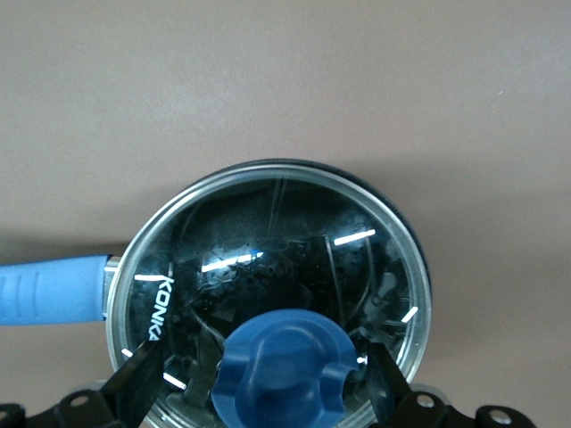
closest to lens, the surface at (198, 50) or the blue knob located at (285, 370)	the blue knob located at (285, 370)
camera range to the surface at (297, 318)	14.5 cm
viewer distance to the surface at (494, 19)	25.1 cm
